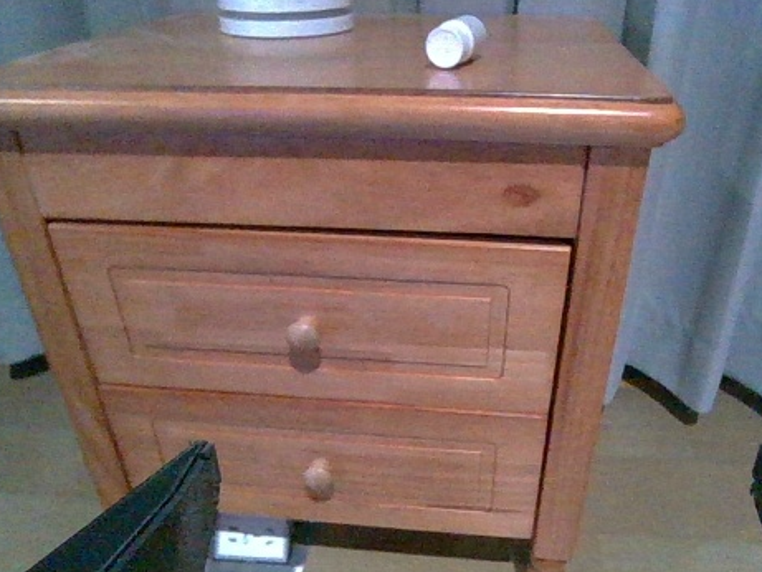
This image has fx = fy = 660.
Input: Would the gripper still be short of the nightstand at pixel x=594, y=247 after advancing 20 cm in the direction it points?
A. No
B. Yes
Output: B. Yes
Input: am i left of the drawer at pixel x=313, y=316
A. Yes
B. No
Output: B. No
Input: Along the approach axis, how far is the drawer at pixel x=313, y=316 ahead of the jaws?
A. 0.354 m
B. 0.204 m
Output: A. 0.354 m
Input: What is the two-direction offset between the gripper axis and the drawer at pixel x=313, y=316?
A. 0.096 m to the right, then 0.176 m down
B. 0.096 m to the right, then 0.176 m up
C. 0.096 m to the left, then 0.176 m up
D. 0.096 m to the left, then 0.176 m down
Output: D. 0.096 m to the left, then 0.176 m down
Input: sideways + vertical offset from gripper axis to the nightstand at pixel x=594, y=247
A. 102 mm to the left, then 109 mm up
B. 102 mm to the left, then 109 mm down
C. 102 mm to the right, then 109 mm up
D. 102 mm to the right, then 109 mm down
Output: D. 102 mm to the right, then 109 mm down
